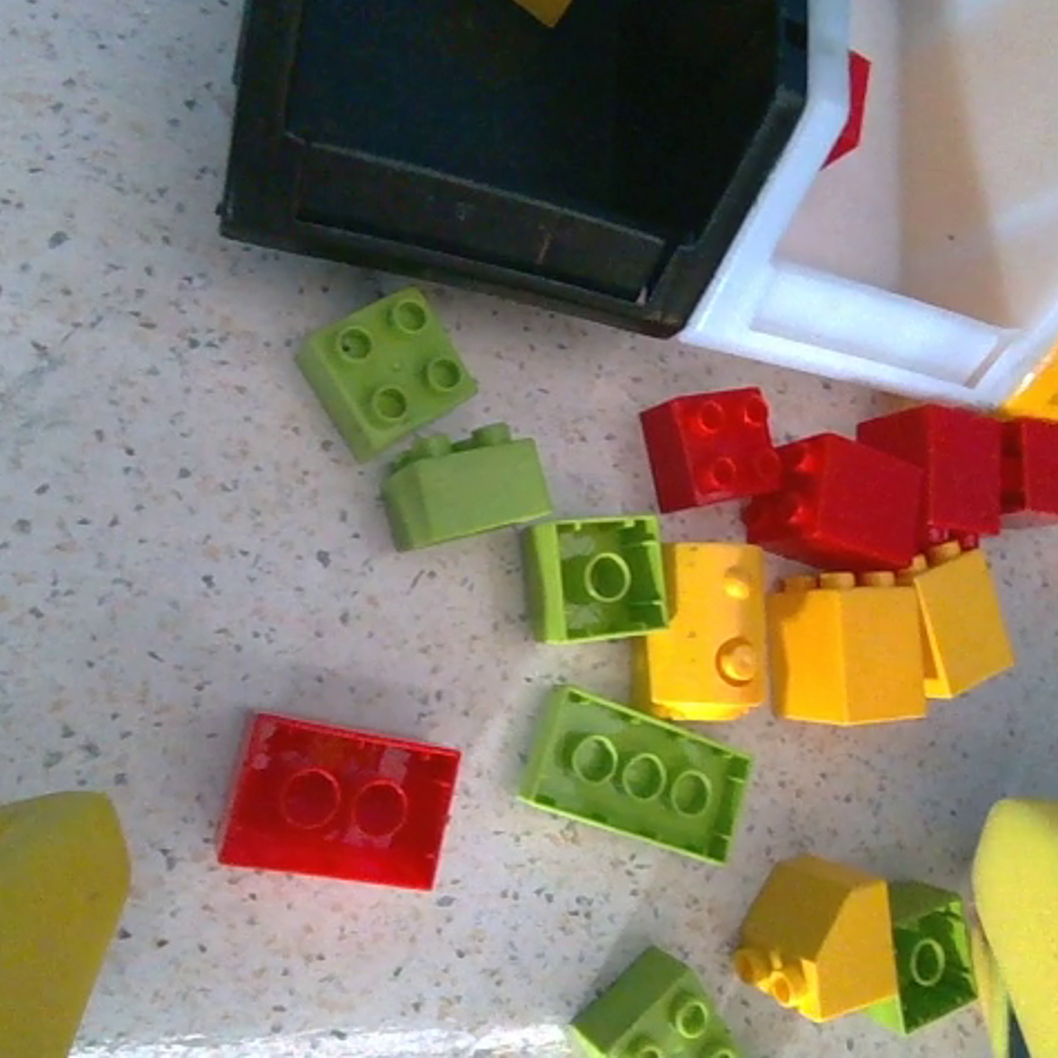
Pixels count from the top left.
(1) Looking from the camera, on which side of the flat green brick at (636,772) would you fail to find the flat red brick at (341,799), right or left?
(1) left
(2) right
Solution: 2
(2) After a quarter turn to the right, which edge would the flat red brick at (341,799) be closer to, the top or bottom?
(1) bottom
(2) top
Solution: 2
